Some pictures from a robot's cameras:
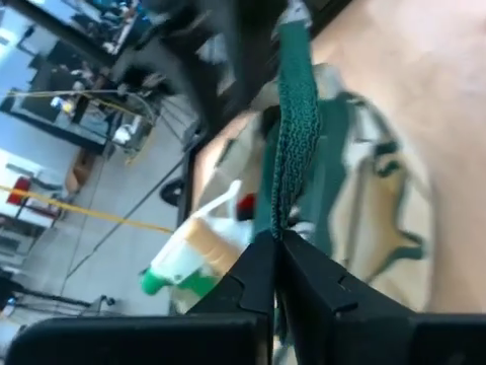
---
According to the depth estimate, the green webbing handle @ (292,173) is 11 cm from the camera.
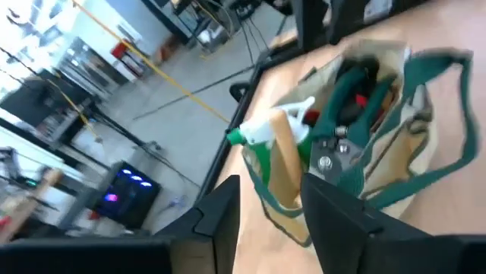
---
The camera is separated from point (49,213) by 210 cm.
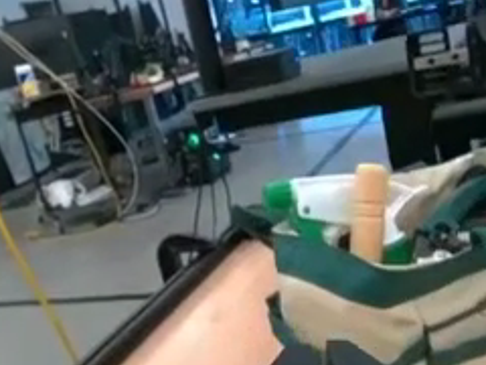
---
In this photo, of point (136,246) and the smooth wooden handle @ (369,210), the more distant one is point (136,246).
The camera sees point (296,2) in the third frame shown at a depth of 106 cm.
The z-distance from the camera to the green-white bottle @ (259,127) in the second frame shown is 25 cm.
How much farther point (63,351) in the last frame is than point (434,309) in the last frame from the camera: 239 cm.
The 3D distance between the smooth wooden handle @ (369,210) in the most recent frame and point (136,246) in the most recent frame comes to 371 cm.
